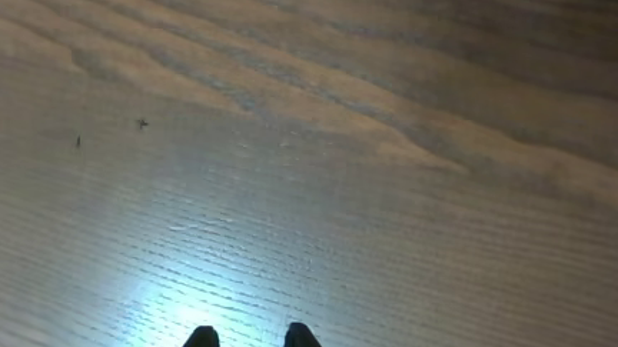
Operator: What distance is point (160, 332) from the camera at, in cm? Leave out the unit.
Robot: 23.9
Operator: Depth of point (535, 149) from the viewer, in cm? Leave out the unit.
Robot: 22.6
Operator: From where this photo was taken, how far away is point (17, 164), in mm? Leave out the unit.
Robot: 240
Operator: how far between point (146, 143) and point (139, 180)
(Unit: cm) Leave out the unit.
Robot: 2.0
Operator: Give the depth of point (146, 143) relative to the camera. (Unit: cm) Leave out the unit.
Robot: 23.6
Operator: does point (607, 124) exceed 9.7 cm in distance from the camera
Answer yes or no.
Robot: Yes
